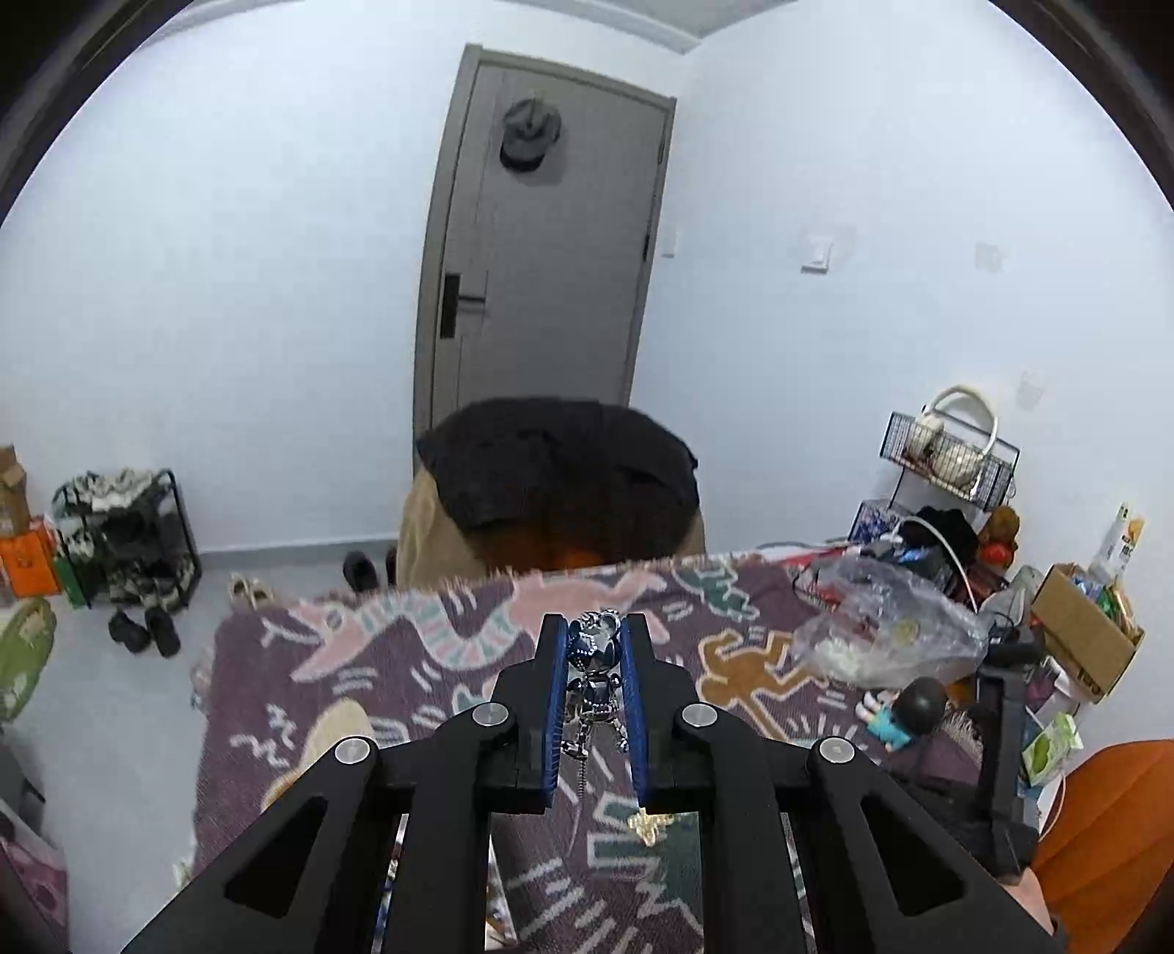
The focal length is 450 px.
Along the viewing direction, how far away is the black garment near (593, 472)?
~740 millimetres
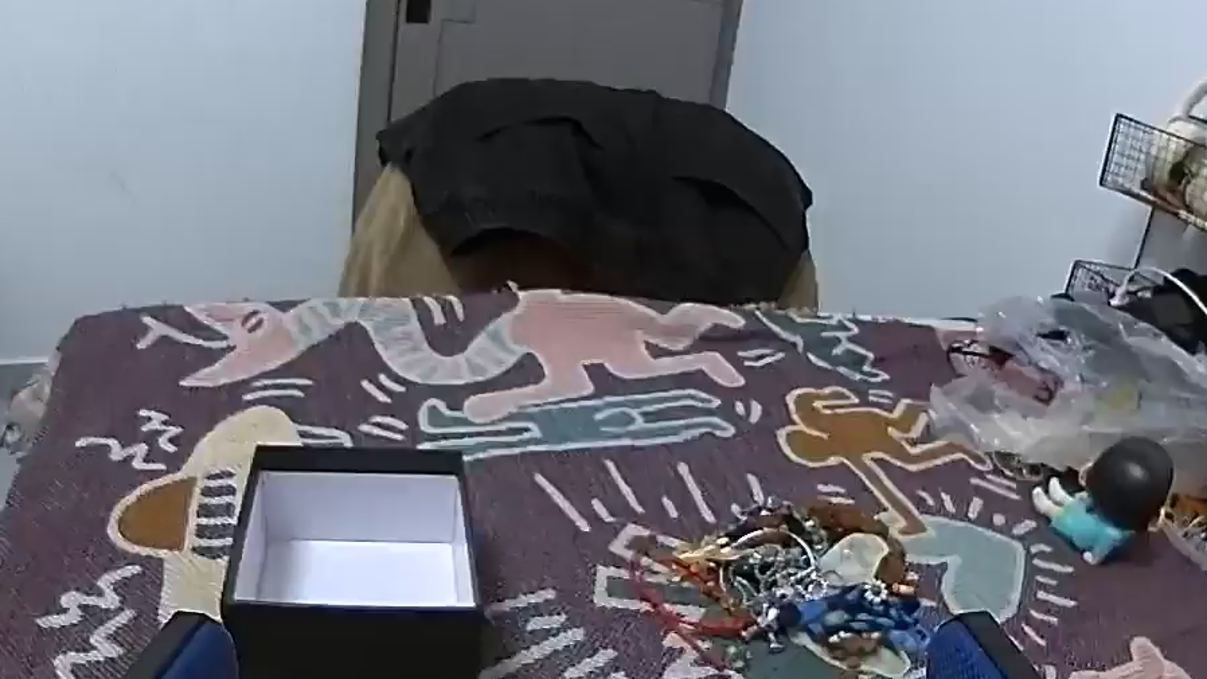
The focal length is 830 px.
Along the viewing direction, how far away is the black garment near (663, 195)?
~880 millimetres
